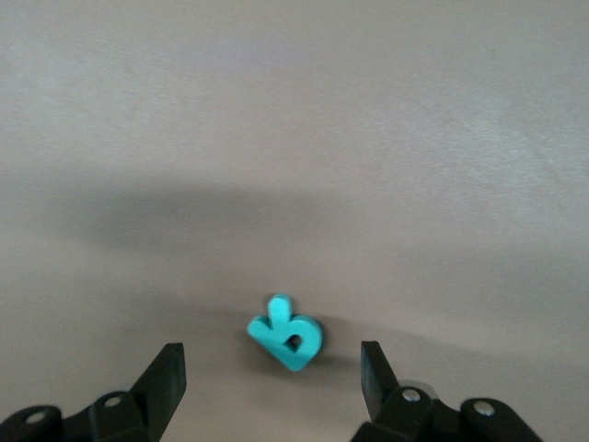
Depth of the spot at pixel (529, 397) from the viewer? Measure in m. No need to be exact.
Somewhere near 0.18 m.
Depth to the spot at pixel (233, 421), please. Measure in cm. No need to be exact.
The spot at pixel (233, 421) sits about 19 cm away.
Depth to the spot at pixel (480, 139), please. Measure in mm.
Somewhere near 165 mm.
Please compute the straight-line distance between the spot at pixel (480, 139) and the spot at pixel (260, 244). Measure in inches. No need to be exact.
5 in or so.
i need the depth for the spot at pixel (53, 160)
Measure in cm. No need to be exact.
Around 19 cm.
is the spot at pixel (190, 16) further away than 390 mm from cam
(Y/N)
N
